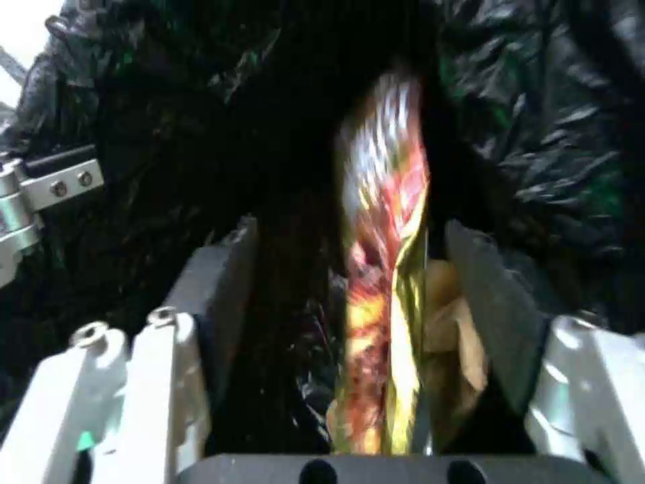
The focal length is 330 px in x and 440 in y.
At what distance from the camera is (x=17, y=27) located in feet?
1.208

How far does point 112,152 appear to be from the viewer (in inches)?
6.61

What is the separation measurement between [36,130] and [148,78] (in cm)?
5.1

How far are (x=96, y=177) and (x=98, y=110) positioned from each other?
25 mm

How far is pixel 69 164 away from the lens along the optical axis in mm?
150

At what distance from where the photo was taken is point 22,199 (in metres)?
0.134

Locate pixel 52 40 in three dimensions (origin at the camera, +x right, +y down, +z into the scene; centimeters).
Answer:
(-11.8, -6.6, 14.1)

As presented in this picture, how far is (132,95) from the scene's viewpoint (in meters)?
0.168

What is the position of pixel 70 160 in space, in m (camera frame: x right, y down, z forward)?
(-0.116, -0.029, 0.150)

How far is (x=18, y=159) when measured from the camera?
0.138m

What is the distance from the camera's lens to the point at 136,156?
0.584 ft

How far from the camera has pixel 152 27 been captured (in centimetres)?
16.0

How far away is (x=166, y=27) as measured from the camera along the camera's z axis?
164 mm

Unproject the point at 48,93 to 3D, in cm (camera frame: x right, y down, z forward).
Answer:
(-12.1, -4.9, 14.3)
